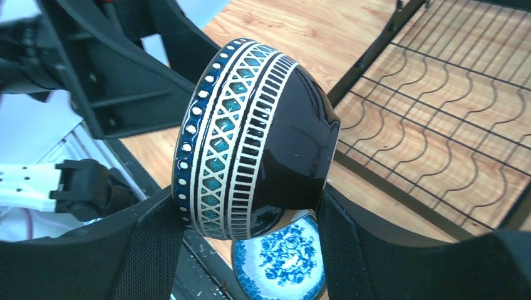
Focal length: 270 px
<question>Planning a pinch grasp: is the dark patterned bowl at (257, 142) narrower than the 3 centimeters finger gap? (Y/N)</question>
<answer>N</answer>
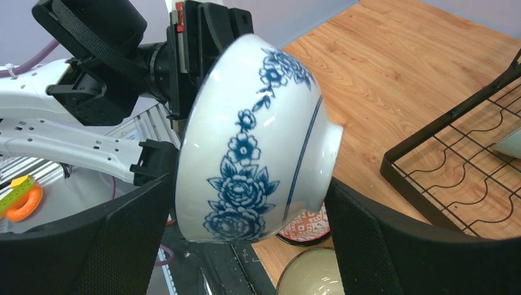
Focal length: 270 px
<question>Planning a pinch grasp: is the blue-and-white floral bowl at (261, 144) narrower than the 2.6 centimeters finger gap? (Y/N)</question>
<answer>N</answer>
